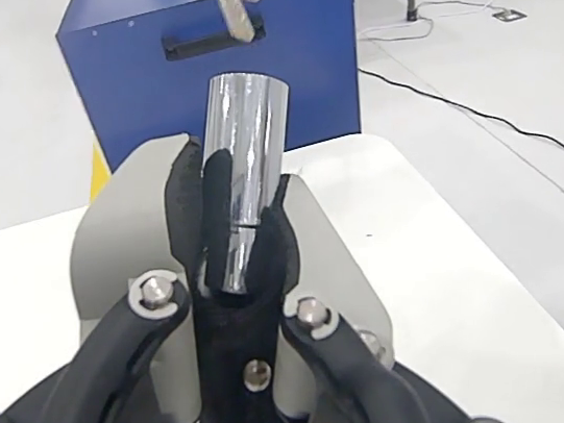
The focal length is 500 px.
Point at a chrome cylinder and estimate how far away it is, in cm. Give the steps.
Position in the image: (247, 105)
Endpoints: (231, 291), (250, 74)
Size in the image = sqrt((250 - 231)**2 + (291 - 74)**2) = 218 px
Physical size ~ 5.1 cm
Distance = focal length * physical size / size in the image = 500 * 5.1 / 218 = 11.7 cm
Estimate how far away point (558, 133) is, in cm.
164.9
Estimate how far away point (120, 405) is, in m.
0.074
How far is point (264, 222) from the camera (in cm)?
11.2
